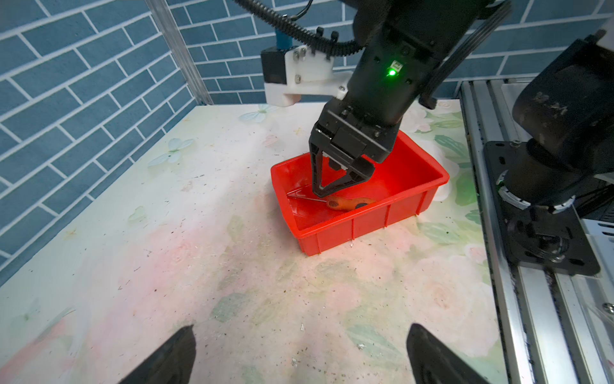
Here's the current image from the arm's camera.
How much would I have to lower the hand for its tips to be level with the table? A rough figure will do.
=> About 0.16 meters.
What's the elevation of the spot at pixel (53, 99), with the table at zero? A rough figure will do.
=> About 0.15 meters.
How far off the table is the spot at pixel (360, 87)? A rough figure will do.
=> About 0.17 meters.
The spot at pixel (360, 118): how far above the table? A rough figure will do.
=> About 0.15 meters.
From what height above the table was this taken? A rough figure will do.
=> About 0.26 meters.
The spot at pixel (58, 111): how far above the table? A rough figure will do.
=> About 0.13 meters.
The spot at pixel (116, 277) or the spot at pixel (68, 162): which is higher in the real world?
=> The spot at pixel (68, 162).
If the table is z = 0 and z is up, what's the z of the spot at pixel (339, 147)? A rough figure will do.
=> About 0.14 meters.
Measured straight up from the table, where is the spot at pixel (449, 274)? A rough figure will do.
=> About 0.00 meters.
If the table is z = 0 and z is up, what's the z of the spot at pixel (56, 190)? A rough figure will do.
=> About 0.03 meters.
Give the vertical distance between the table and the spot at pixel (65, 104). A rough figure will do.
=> About 0.14 meters.
